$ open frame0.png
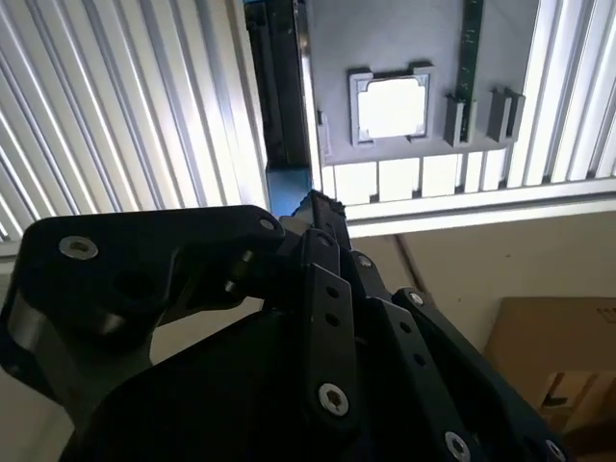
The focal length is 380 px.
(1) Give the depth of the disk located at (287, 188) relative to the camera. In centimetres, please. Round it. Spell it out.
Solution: seventeen centimetres
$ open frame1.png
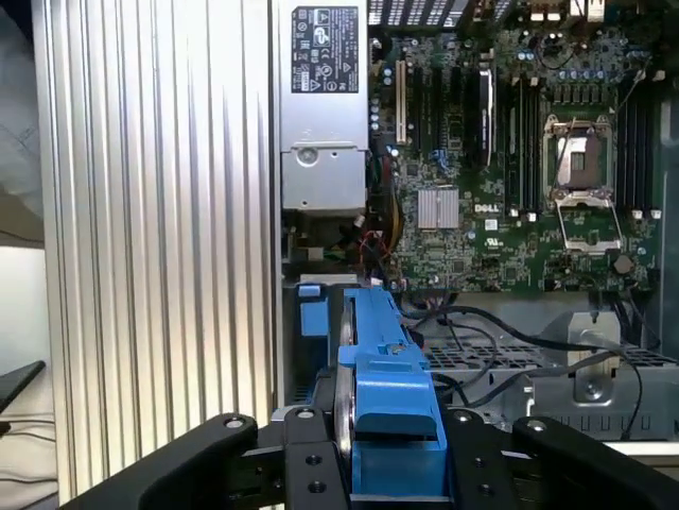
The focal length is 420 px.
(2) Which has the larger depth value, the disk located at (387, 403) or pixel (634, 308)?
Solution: pixel (634, 308)
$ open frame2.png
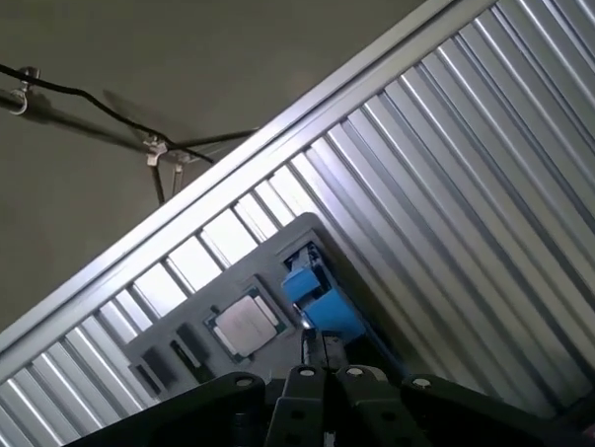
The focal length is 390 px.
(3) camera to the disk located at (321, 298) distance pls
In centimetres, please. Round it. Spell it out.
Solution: nineteen centimetres
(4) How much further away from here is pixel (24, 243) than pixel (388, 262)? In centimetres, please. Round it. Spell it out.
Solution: seventy-seven centimetres
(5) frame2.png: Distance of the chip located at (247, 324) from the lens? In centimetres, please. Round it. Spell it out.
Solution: thirty-two centimetres
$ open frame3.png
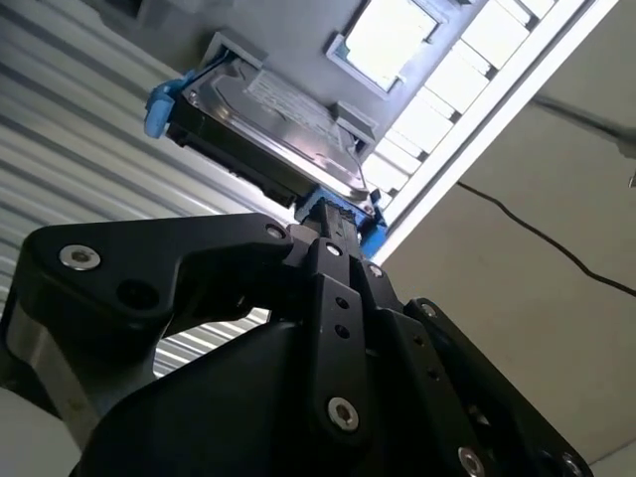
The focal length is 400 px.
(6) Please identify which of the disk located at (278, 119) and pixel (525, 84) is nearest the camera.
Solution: the disk located at (278, 119)
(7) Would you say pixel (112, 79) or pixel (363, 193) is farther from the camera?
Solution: pixel (112, 79)
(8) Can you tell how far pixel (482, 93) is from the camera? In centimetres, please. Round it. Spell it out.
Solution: thirty centimetres
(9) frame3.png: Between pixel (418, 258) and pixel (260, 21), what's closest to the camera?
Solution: pixel (260, 21)
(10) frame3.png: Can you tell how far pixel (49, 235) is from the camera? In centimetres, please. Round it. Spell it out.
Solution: seven centimetres
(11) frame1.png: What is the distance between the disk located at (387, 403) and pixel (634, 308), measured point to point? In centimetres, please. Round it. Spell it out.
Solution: fifty centimetres
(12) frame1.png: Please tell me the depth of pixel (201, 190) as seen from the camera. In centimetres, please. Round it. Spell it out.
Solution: forty-nine centimetres
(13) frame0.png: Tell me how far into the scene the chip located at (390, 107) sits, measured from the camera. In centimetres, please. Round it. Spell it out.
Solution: twenty-nine centimetres
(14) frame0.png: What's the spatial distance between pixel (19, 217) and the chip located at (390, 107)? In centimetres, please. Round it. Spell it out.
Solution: thirty-five centimetres
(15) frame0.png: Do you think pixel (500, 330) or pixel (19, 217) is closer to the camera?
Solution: pixel (19, 217)
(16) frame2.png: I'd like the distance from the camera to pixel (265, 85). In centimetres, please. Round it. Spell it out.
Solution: one hundred ten centimetres
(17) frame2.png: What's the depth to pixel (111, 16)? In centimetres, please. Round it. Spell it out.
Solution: one hundred ten centimetres
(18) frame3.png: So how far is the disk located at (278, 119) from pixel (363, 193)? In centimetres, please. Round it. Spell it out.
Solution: five centimetres
